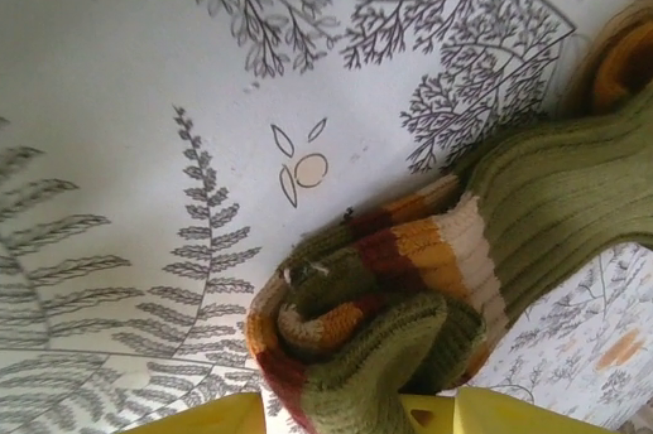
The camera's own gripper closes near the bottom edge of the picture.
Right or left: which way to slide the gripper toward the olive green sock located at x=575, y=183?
Looks like right.
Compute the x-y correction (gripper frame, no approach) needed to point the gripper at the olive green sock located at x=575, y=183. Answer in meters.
Go 0.054 meters to the right and 0.030 meters up.
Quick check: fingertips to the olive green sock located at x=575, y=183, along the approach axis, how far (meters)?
Estimated 0.047 meters.
